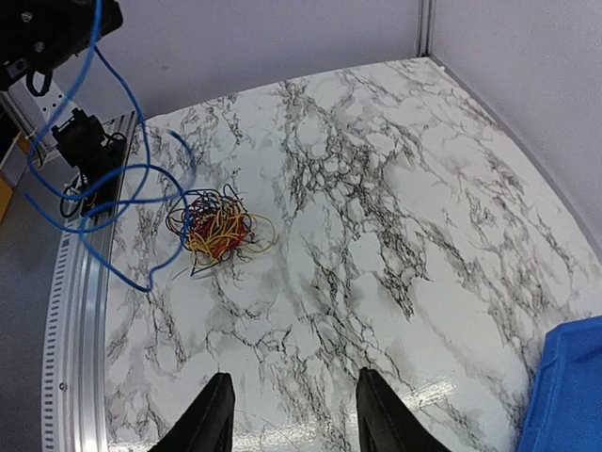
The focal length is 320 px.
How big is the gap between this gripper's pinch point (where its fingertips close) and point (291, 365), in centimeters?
25.4

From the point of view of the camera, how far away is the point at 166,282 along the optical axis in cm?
40.7

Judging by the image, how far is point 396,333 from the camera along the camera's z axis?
1.084 feet

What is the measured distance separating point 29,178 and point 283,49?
706mm

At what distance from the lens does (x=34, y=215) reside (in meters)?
0.543

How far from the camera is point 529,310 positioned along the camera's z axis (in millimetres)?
312

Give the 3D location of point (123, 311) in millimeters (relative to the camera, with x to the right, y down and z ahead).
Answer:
(-230, 119, 389)

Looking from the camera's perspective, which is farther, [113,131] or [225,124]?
[113,131]

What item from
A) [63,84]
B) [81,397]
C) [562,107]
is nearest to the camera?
[81,397]

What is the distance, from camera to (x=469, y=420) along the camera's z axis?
26.0cm

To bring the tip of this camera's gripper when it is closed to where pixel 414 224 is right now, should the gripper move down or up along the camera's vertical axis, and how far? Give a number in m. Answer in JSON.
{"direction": "up", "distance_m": 0.050}

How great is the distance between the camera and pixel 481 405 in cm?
26.6

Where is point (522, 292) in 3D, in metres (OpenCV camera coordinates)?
(0.284, 0.085, 0.327)

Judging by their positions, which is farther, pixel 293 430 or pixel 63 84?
pixel 63 84

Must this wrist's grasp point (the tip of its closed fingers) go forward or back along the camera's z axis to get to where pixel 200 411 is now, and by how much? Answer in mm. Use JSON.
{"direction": "back", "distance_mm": 23}

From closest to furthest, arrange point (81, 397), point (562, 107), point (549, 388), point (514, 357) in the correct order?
point (549, 388)
point (514, 357)
point (81, 397)
point (562, 107)

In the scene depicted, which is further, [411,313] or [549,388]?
[411,313]

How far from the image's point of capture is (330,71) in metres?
0.724

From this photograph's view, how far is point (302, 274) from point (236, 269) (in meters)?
0.084

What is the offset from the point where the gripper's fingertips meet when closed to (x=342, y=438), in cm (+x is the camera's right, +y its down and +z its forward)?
(4.9, 16.3, 18.0)

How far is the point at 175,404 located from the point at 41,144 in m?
0.747

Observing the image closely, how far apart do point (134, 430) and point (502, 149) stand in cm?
67.8

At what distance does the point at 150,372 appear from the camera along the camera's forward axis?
33.6 centimetres

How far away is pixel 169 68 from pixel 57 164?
355 mm

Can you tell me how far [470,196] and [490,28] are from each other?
1.133ft

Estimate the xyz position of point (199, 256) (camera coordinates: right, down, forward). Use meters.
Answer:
(-0.126, 0.045, 0.425)

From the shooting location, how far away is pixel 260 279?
15.50 inches
